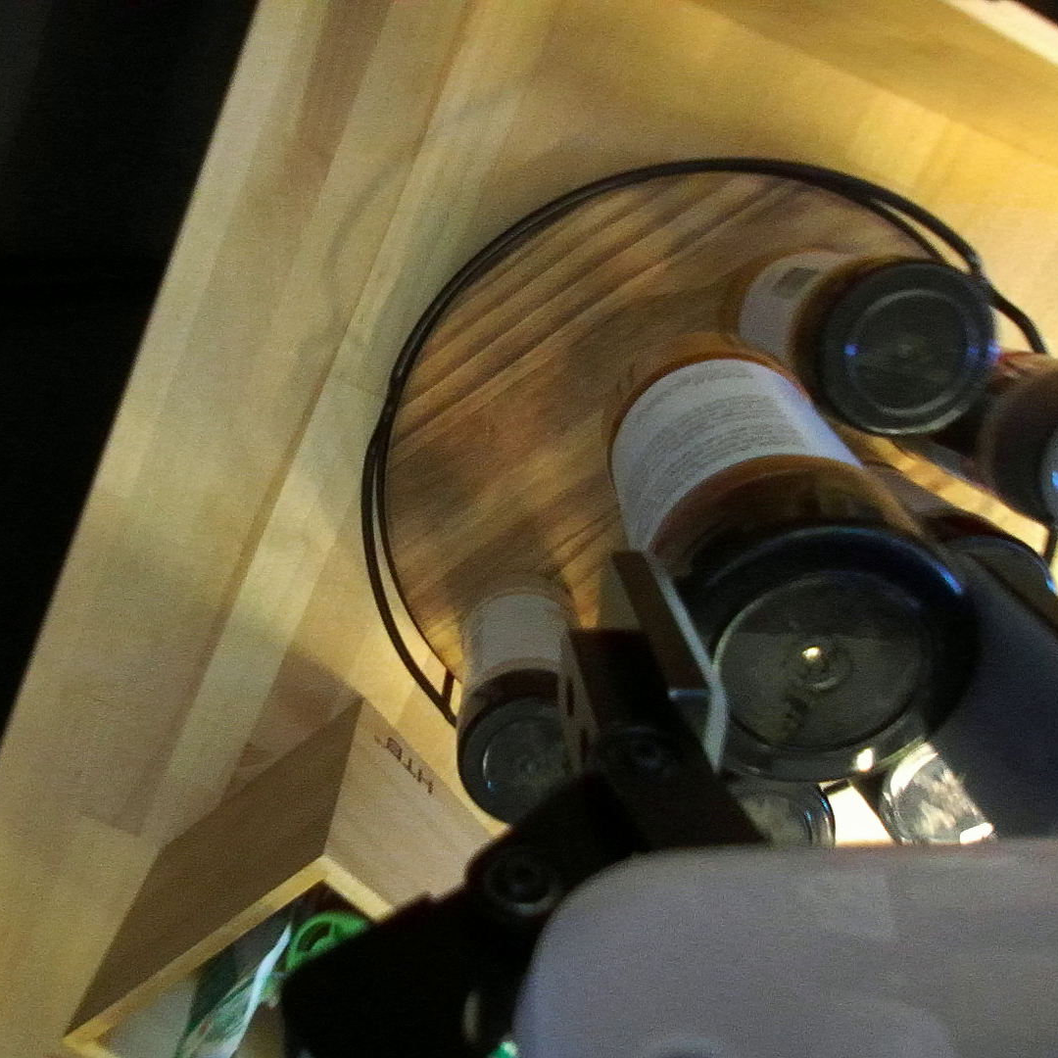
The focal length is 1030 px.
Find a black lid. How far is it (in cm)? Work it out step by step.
Pixel: (902, 354)
Opposite edges: (874, 433), (935, 262)
Span in pixels = sqrt((935 - 874)^2 + (433 - 262)^2) = 182 px
Real span ≈ 4.3 cm
Distance from the camera = focal length * real span / span in pixels = 1030 * 4.3 / 182 = 24.3 cm
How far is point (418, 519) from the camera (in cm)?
39.5
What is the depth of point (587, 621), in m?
0.400
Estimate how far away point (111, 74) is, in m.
0.650
